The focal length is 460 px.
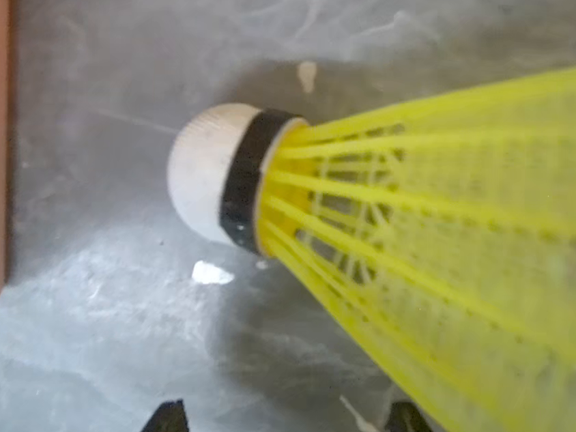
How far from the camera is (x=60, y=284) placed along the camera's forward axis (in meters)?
0.114

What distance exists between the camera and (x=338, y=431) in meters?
0.117

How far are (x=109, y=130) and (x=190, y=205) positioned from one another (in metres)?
0.029

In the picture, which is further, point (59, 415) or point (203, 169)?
point (59, 415)

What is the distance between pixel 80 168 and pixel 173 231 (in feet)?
0.086

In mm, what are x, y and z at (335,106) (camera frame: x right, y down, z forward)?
(10, -22, 99)

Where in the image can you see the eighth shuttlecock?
(493, 249)

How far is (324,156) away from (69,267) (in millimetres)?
67

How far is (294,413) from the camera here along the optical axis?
0.117 m

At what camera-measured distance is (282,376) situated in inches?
4.52

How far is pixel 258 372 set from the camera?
115 mm

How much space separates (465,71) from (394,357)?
0.061 m

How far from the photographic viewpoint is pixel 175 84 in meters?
0.100

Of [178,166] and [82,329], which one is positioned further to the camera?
[82,329]

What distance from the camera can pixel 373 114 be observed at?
0.098m

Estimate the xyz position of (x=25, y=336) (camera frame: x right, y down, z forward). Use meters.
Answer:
(-0.067, 0.028, 0.119)

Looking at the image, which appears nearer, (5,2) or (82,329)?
(5,2)

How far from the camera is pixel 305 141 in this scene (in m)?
0.095
